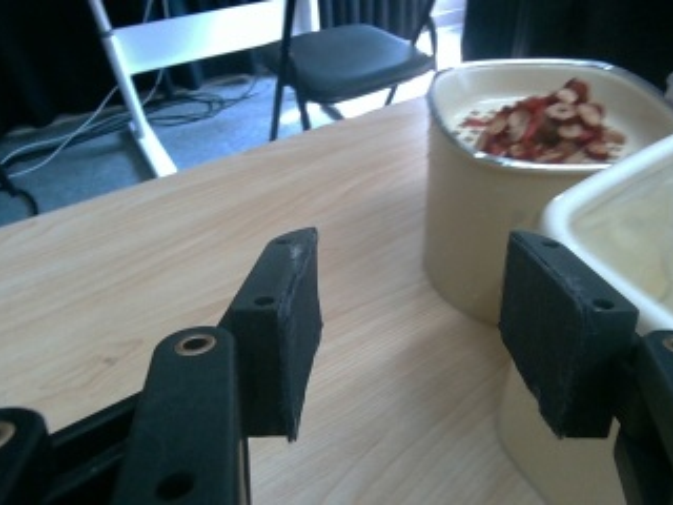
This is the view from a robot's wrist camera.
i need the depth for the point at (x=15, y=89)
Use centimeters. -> 177.5cm
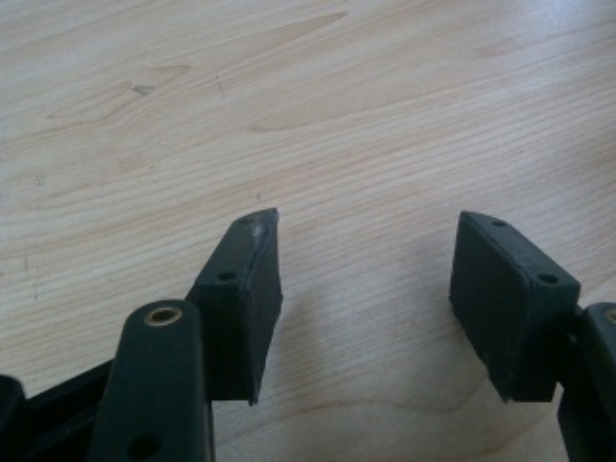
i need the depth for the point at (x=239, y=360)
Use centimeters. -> 7.5cm
